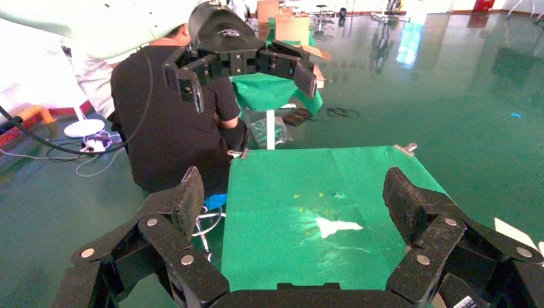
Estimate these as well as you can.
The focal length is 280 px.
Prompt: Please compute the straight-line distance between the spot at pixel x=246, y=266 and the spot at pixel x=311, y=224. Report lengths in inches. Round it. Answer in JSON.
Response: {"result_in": 7}

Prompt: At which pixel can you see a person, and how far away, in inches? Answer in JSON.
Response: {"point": [167, 128], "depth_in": 39}

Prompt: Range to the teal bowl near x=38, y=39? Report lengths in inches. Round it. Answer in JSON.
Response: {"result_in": null}

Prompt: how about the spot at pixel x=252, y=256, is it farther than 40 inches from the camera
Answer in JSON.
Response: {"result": false}

